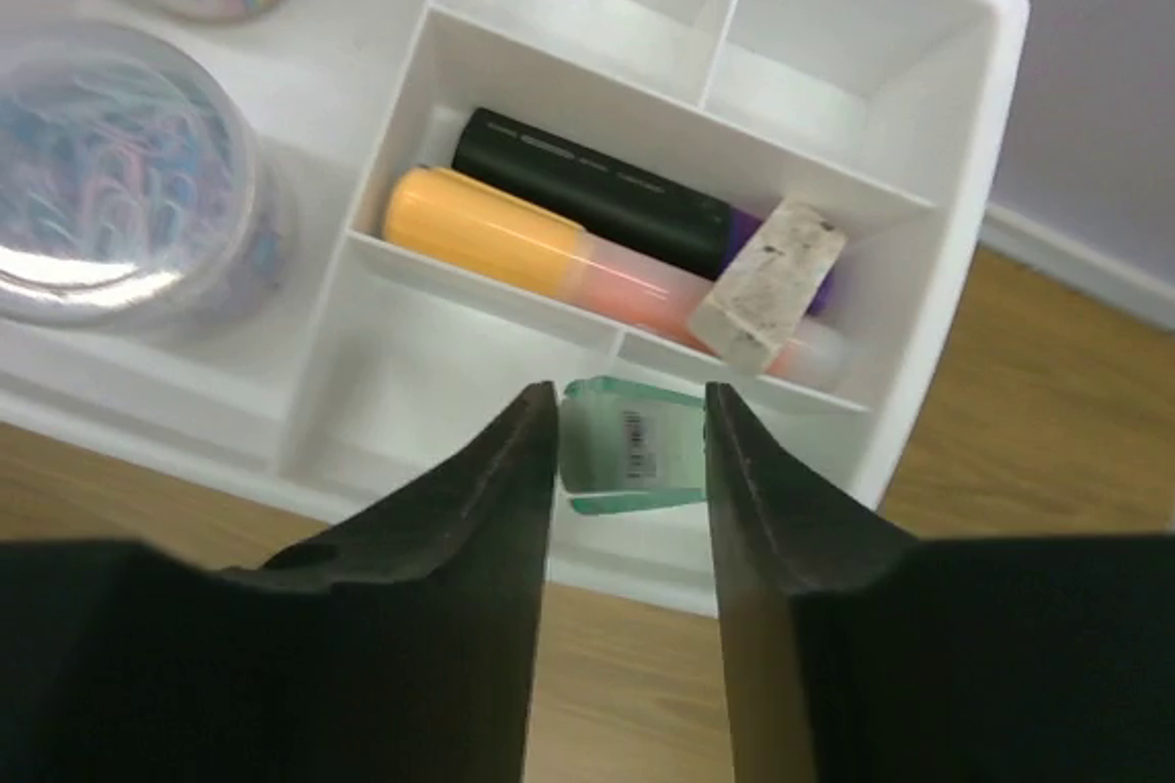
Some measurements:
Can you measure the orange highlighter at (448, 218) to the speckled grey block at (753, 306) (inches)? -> Close to 2.8 in.
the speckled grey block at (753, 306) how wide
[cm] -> 2.0 cm, roughly.
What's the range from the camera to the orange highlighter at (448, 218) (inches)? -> Roughly 7.0 in from the viewpoint.
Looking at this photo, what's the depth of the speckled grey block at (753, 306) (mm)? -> It's 180 mm away.
